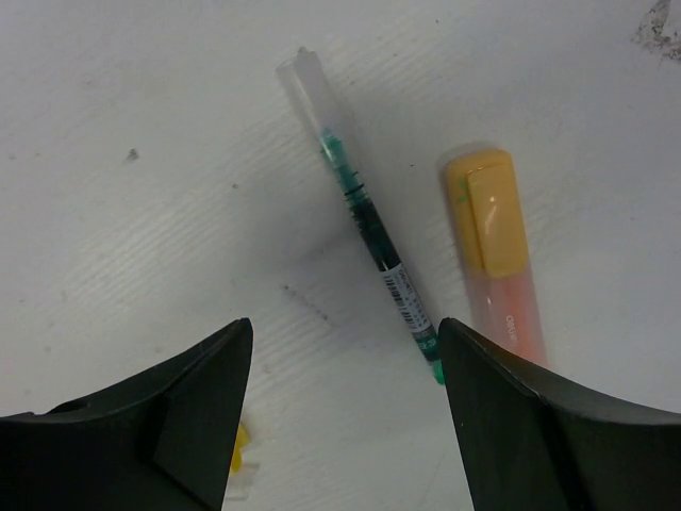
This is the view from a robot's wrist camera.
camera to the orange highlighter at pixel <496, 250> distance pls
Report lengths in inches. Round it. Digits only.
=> 6
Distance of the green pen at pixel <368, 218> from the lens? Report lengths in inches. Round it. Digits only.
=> 6
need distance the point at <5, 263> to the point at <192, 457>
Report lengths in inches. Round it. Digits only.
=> 6
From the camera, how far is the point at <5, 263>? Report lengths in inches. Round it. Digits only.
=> 7
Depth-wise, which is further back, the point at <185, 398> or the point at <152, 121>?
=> point at <152, 121>
